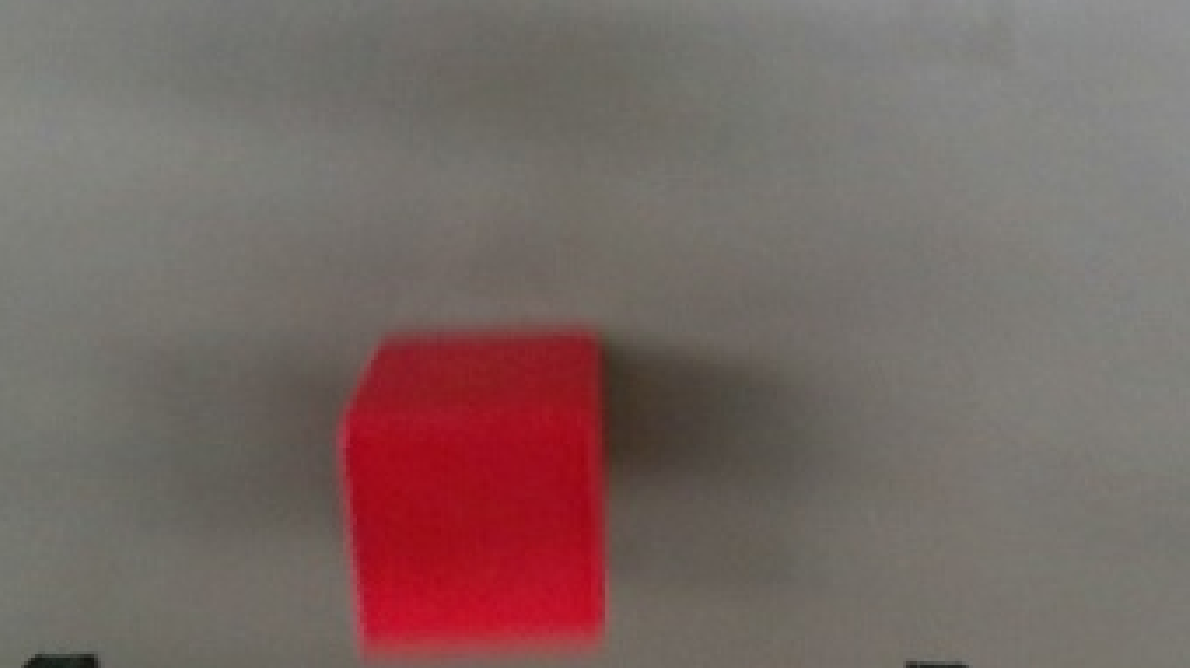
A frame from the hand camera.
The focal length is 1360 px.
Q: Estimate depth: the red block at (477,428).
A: 24.6 cm.
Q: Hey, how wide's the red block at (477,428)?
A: 4.7 cm.
